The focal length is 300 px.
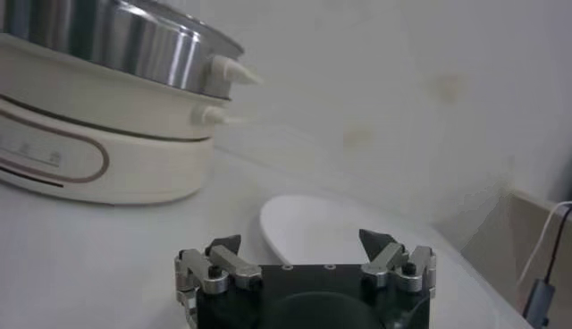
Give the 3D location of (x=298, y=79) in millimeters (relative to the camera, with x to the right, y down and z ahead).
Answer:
(26, -217, 704)

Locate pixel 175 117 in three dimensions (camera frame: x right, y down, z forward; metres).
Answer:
(-0.128, -0.060, 0.335)

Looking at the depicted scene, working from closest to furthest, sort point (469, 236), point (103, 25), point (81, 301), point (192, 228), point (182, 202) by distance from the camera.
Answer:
point (81, 301), point (103, 25), point (192, 228), point (182, 202), point (469, 236)

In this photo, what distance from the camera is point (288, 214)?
1.474 ft

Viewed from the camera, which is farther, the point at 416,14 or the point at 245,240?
the point at 416,14

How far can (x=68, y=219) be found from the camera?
29.1 centimetres

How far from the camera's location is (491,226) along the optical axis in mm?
724

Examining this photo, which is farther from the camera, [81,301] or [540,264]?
[540,264]

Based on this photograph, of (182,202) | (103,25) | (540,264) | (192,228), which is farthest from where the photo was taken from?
(540,264)

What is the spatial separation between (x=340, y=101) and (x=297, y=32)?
0.620ft

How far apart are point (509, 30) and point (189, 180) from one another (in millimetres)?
740

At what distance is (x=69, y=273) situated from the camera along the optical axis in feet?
0.752

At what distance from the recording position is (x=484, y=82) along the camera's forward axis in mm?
665

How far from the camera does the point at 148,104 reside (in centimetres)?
31.0

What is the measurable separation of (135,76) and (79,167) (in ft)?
0.370

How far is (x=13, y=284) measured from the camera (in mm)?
205

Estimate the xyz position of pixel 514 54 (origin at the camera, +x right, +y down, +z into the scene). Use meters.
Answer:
(0.504, -0.256, 0.649)

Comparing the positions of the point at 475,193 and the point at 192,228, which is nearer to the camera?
the point at 192,228

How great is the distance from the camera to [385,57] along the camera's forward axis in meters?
0.676

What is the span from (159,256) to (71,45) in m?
0.215

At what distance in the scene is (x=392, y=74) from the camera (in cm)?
68.1

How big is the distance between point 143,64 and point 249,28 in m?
0.470

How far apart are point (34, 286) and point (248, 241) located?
0.673 feet
